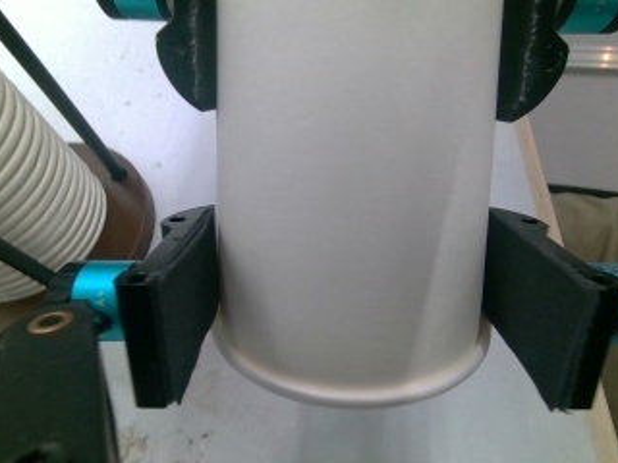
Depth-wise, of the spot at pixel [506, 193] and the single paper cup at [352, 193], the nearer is the single paper cup at [352, 193].
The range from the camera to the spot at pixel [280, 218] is 0.069 metres.
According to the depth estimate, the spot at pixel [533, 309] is 0.072 metres from the camera.
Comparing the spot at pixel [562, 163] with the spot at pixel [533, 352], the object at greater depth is the spot at pixel [562, 163].
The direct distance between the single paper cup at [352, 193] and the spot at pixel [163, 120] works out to 0.212 metres.
